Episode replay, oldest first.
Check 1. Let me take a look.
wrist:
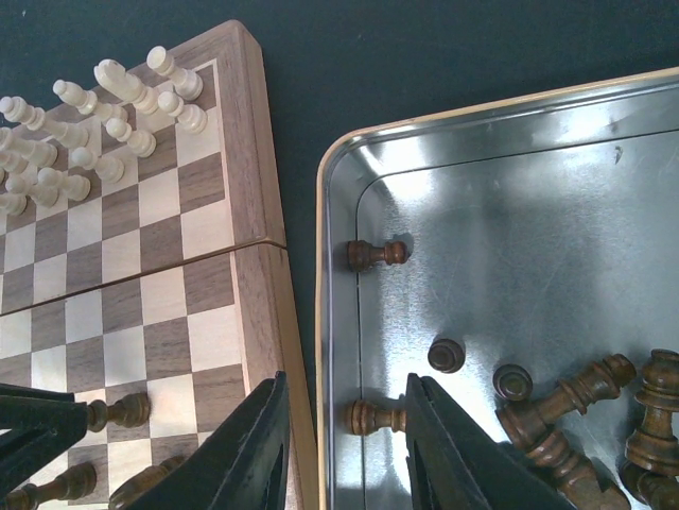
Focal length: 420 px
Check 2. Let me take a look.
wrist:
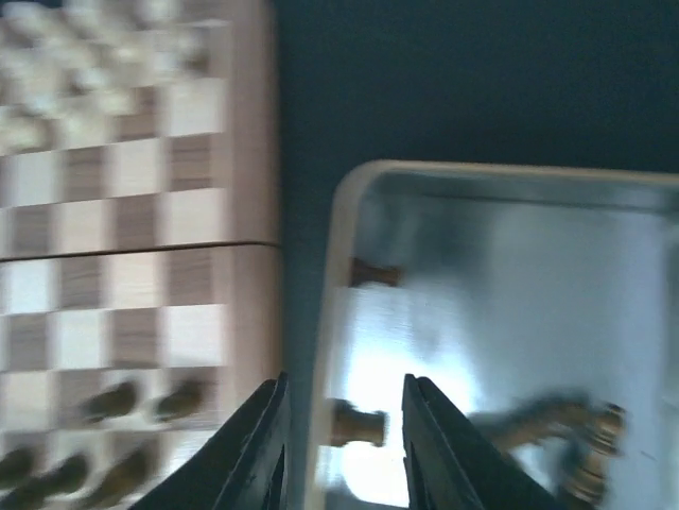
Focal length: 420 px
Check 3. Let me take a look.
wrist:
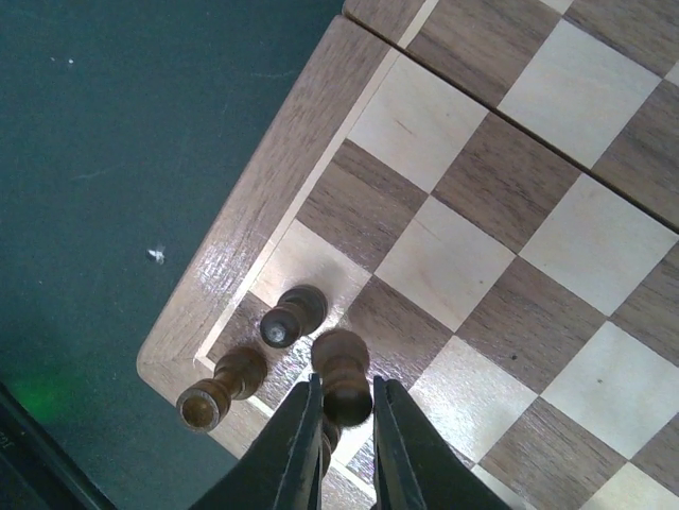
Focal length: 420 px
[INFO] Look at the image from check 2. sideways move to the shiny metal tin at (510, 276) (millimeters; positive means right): 82
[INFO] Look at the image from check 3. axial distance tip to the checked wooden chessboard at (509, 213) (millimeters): 42
